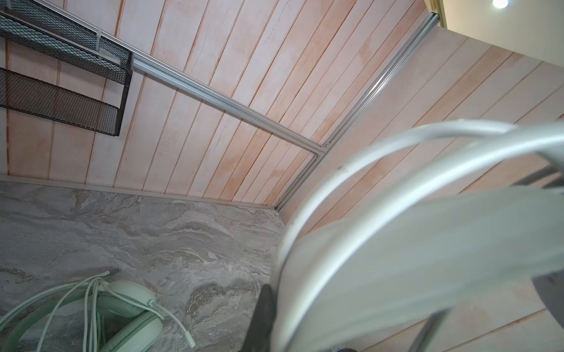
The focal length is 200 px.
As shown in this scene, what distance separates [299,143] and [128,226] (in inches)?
24.55

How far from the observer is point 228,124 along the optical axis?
66.7 centimetres

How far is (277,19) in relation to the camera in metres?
0.532

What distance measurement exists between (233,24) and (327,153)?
601mm

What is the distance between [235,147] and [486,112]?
2.602ft

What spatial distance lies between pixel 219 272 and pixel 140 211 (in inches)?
11.63

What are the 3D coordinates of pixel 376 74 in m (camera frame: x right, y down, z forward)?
(0.400, -0.396, 0.784)

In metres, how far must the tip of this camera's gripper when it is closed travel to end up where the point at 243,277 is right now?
0.613

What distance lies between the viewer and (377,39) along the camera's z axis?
686 millimetres

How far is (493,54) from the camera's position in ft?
1.939

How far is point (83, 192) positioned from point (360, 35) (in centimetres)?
94.7

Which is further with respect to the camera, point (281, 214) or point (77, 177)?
point (281, 214)

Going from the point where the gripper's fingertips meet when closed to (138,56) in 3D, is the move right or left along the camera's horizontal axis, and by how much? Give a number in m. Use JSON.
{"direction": "left", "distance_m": 0.293}

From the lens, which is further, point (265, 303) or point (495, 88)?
point (495, 88)

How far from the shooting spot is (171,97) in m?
0.542

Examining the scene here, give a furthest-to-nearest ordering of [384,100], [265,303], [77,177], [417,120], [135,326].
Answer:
[384,100], [417,120], [77,177], [135,326], [265,303]

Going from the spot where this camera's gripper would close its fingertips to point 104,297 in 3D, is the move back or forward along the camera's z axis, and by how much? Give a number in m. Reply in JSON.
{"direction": "forward", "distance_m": 0.261}

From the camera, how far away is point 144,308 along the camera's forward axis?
0.368 metres

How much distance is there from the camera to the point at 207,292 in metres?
0.547

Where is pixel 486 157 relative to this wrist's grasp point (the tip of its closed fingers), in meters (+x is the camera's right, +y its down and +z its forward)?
(0.056, -0.057, -0.042)

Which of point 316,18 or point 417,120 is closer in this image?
point 316,18

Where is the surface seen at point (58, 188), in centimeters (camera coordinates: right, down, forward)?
(-56.4, 1.6, 51.0)

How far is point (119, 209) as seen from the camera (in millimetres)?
567

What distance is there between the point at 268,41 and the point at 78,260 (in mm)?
685

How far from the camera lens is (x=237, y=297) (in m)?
0.591

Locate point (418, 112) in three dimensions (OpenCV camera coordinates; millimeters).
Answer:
(506, -230, 702)

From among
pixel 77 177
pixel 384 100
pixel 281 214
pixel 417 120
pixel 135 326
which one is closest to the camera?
pixel 135 326
